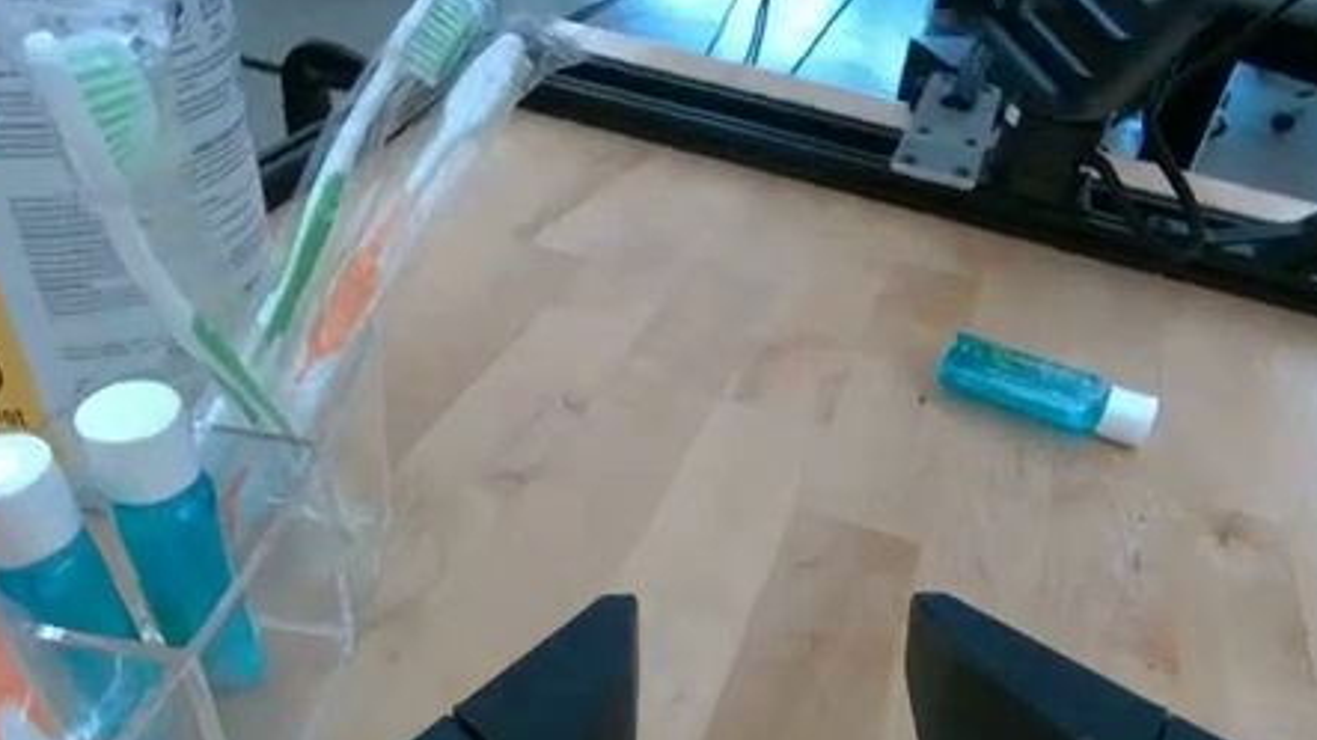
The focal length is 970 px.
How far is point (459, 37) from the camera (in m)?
0.260
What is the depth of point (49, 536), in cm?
20.4
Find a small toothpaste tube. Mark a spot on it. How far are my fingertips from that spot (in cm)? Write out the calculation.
Where the fingertips would meet: at (769, 626), depth ≈ 11.0 cm
Small toothpaste tube: at (1000, 375), depth ≈ 41.3 cm
Ahead = object depth - fingertip depth = 41.3 - 11.0 = 30.3 cm
Right of the fingertips ≈ 12.7 cm
Down from the fingertips ≈ -5.4 cm
Total distance = sqrt(ahead^2 + right^2 + down^2) = sqrt(30.3^2 + 12.7^2 + (-5.4)^2) = 33.3 cm
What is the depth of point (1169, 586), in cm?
35.0
